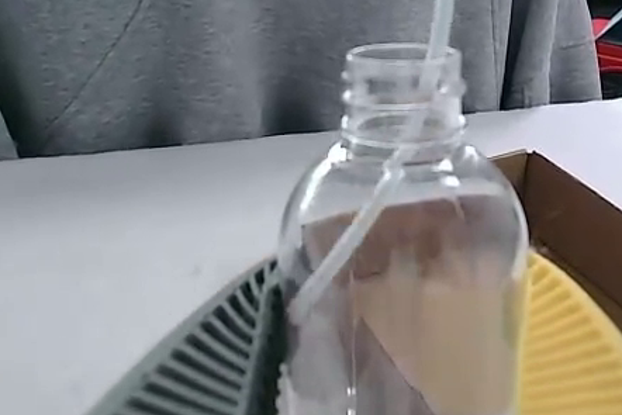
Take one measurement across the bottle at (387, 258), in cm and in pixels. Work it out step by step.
Physical size ≈ 4.4 cm
Edge pixels: (279, 256), (525, 261)
Size in pixels = sqrt((525 - 279)^2 + (261 - 256)^2) = 246 px
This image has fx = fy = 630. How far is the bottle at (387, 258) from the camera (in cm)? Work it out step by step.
Depth = focal length * physical size / size in pixels = 630 * 4.4 / 246 = 11.3 cm
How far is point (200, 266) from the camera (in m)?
0.348
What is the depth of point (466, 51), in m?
0.511
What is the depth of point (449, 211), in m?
0.103
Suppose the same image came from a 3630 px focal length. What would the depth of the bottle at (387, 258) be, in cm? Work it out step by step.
Depth = focal length * physical size / size in pixels = 3630 * 4.4 / 246 = 64.9 cm
